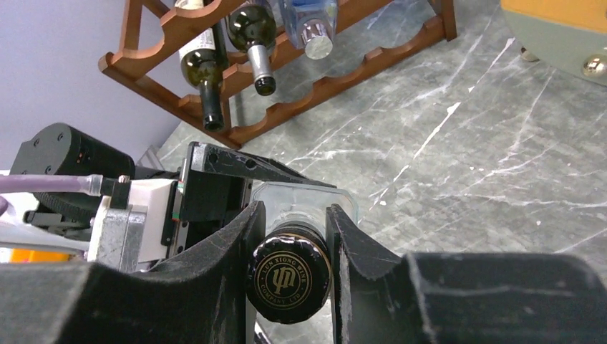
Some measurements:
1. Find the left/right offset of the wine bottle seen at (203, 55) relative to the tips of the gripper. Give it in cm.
left 16 cm
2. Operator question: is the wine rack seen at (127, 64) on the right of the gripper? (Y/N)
N
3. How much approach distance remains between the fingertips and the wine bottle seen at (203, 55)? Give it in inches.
14 in
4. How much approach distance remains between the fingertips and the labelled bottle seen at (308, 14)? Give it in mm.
285 mm
